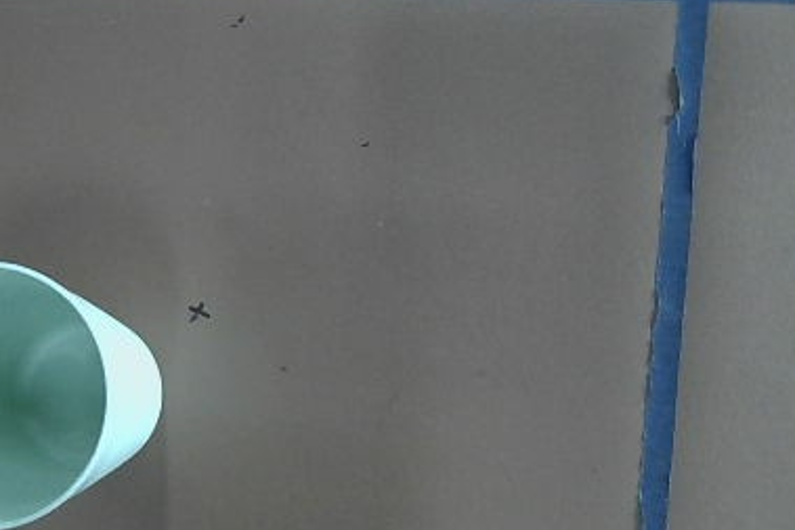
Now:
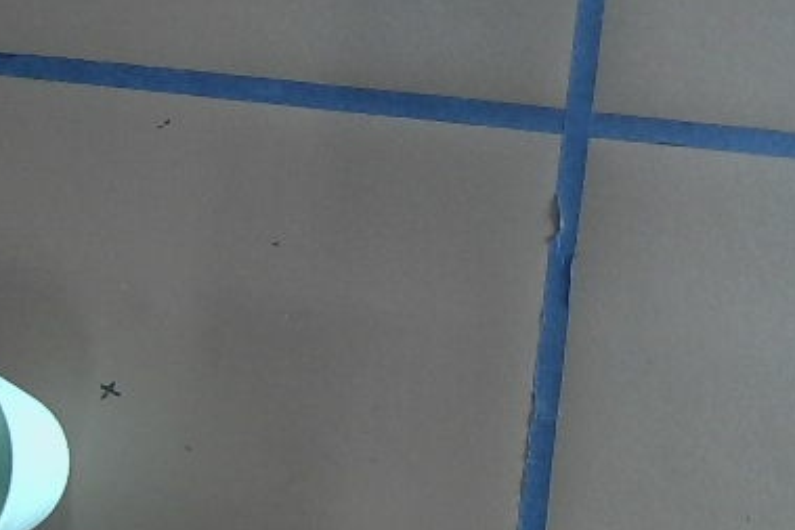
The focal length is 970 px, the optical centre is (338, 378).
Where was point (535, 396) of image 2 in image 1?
[658, 295]
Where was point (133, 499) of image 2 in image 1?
[229, 425]
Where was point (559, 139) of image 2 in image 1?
[675, 6]
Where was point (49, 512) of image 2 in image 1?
[145, 441]
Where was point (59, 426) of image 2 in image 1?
[149, 352]
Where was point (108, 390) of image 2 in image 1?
[196, 312]
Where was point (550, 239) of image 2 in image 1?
[669, 120]
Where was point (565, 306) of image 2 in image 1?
[688, 193]
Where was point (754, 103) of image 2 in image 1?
out of view
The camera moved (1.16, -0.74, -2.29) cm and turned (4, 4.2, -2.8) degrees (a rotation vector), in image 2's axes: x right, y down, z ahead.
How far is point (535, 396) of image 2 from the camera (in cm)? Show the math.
Match in image 1: (658, 295)
Lens distortion: small
Without the rotation = (658, 295) rotated by (-4, -4.2, 2.8) degrees = (582, 378)
Shift in x = 582 - 535 = 47 px
Pixels from centre = 582 - 338 = 244 px
Depth = (focal length · move right - pixels from centre · move ahead) / shift = (970 · 1.16 - 244 · (-2.29)) / 47 = (1125.2 - (-558.76)) / 47 = 1683.96 / 47 = 35.8 cm
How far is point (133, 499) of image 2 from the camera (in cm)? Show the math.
Match in image 1: (229, 425)
Lens distortion: small
Without the rotation = (229, 425) rotated by (-4, -4.2, 2.8) degrees = (152, 487)
Shift in x = 152 - 133 = 19 px
Pixels from centre = 152 - 338 = -186 px
Depth = (focal length · move right - pixels from centre · move ahead) / shift = (970 · 1.16 - (-186) · (-2.29)) / 19 = (1125.2 - 425.94) / 19 = 699.26 / 19 = 36.8 cm
